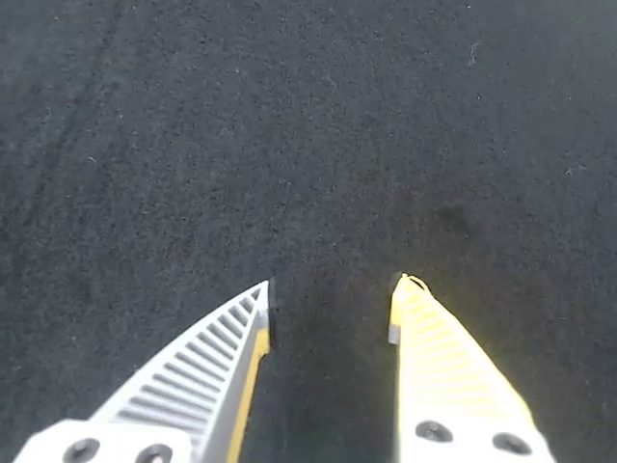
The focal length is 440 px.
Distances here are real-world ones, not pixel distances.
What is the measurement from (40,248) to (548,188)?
0.717ft

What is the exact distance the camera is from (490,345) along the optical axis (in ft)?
0.591

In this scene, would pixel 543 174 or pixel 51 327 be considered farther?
pixel 543 174

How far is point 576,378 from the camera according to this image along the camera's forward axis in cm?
18.2

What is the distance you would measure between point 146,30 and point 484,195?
0.170m

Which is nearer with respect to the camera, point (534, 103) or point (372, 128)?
point (372, 128)

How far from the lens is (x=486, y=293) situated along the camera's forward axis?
7.35 inches

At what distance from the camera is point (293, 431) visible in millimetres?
155

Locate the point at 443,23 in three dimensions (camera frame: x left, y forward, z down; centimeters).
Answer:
(-7.6, 23.1, -10.6)

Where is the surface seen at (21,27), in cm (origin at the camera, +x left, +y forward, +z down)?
(11.8, 18.6, -8.4)

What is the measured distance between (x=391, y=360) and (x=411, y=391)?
0.080 meters

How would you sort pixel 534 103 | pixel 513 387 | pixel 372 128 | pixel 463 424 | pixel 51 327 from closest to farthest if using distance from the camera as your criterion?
pixel 463 424
pixel 51 327
pixel 513 387
pixel 372 128
pixel 534 103

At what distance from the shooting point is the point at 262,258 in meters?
0.173

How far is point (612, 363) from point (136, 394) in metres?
0.196

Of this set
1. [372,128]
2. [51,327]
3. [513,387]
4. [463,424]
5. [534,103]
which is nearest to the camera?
[463,424]

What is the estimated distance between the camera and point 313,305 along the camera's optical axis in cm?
17.1

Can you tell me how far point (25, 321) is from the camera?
15.1 cm

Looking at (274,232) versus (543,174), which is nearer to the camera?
(274,232)

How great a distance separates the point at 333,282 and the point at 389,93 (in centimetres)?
9.8

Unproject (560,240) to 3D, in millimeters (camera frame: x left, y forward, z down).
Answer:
(-120, 202, 7)

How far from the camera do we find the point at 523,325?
0.185 metres

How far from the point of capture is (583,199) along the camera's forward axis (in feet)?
0.690
